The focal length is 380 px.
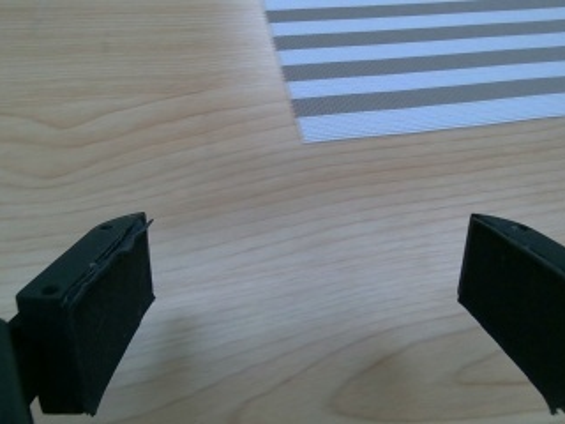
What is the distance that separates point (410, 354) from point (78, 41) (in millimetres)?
195

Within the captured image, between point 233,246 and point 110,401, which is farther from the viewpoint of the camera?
point 233,246

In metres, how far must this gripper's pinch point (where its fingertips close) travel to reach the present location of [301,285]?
0.022

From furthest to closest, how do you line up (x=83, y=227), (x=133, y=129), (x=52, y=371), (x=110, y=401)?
(x=133, y=129), (x=83, y=227), (x=110, y=401), (x=52, y=371)

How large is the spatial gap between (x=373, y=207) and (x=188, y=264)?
71 millimetres

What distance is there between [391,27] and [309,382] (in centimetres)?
18.1

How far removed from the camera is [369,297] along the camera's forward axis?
0.421 feet

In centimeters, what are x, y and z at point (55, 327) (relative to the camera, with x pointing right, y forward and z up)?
(-3.7, 6.1, -1.9)

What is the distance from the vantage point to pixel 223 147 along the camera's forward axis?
0.154m

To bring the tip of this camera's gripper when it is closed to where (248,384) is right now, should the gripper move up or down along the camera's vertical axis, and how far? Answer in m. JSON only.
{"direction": "down", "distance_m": 0.043}

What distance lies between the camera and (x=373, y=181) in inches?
5.99

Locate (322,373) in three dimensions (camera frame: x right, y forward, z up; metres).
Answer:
(0.012, 0.115, -0.048)

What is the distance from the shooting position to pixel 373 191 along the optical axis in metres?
0.150

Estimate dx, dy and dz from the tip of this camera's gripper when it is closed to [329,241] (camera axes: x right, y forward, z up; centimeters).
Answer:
(1.0, 2.4, -0.3)

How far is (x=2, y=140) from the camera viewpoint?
14.7 centimetres

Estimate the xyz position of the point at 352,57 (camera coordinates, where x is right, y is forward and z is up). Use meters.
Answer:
(0.034, 0.188, 0.076)

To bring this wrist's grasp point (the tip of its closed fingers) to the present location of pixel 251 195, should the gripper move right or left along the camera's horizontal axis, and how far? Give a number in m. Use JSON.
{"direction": "left", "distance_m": 0.018}

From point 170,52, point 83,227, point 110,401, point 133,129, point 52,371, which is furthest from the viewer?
point 170,52

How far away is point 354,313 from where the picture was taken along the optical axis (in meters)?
0.125

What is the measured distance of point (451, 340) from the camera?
123 mm

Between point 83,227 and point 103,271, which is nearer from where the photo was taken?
point 103,271

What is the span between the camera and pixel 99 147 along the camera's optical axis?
149mm

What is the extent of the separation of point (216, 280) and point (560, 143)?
0.160 meters

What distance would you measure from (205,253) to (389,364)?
69 mm

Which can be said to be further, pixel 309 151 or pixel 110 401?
pixel 309 151

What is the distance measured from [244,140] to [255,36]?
0.223 feet

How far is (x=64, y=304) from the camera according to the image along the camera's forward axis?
2.36 inches
